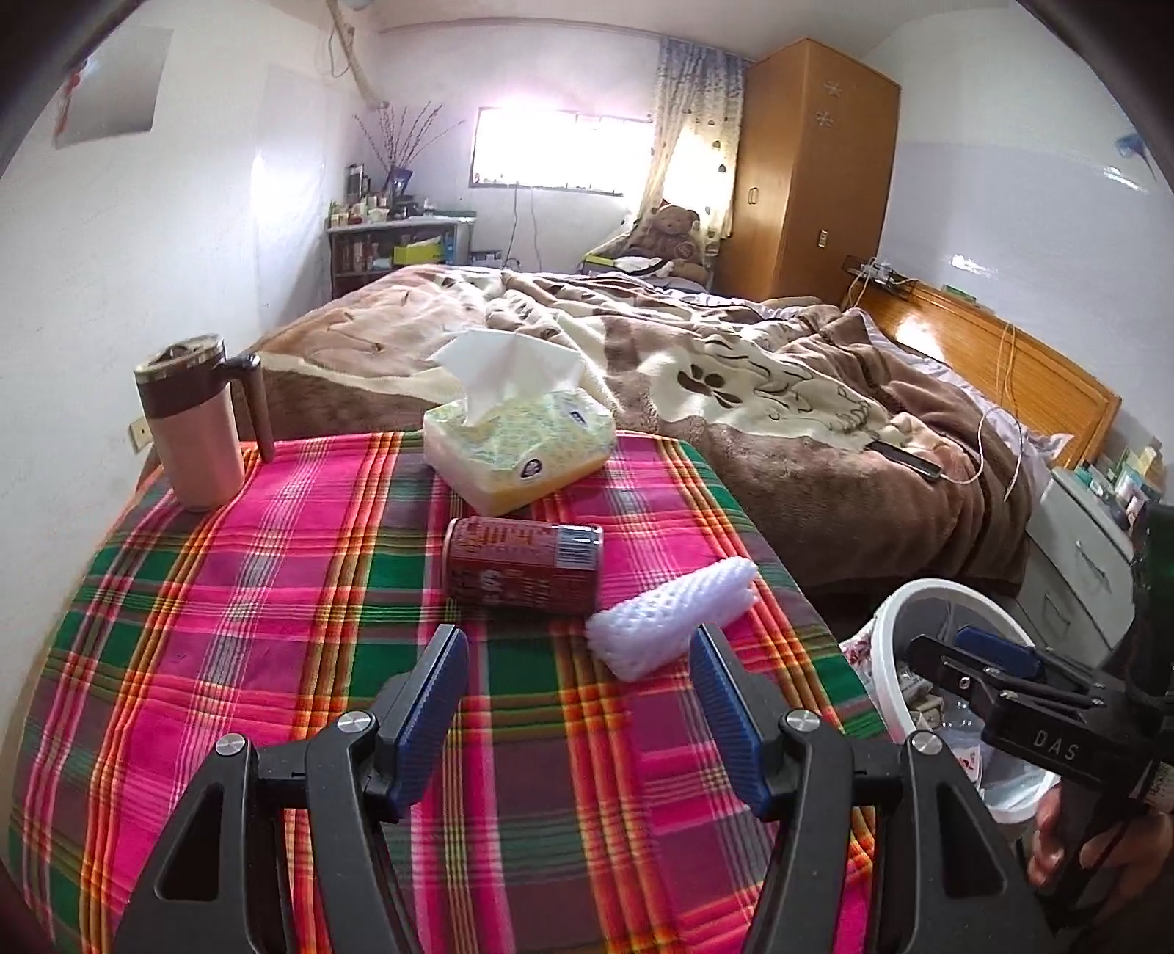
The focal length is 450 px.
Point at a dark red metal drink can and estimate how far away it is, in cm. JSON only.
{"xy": [523, 563], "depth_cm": 23.2}
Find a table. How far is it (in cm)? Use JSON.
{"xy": [219, 660], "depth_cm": 18.9}
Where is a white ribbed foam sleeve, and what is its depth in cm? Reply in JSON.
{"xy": [672, 610], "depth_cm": 23.4}
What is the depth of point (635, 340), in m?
0.806
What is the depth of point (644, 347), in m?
0.790
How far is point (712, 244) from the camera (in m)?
2.187
